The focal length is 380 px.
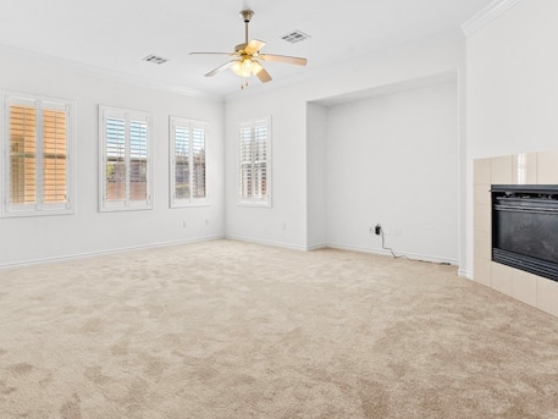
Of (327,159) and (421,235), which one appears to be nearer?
(421,235)

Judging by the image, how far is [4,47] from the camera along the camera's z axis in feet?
15.1

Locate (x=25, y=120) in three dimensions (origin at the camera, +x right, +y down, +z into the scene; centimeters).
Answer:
(-355, -125, 491)

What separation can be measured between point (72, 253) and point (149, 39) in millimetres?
3357

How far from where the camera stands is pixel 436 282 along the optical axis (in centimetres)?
454

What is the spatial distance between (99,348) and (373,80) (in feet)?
16.2

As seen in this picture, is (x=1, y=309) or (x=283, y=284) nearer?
(x=1, y=309)

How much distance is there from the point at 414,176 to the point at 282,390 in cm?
452

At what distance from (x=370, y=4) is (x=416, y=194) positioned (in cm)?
295

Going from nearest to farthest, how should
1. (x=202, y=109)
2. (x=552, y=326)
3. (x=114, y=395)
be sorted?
1. (x=114, y=395)
2. (x=552, y=326)
3. (x=202, y=109)

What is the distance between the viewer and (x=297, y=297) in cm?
389

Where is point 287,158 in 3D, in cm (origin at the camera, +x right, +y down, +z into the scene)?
(14, -93, 678)

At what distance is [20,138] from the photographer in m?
4.87

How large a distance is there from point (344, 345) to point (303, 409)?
2.82 ft

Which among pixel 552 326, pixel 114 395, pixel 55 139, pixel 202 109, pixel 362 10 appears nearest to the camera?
pixel 114 395

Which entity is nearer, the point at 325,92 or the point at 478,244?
the point at 478,244

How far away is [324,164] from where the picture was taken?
6930 millimetres

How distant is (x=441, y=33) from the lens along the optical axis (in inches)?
190

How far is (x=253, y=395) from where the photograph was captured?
209 cm

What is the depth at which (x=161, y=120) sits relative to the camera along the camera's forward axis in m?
6.68

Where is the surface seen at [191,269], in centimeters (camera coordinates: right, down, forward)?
(-120, 81, 508)

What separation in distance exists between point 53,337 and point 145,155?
422cm

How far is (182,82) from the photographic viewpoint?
261 inches
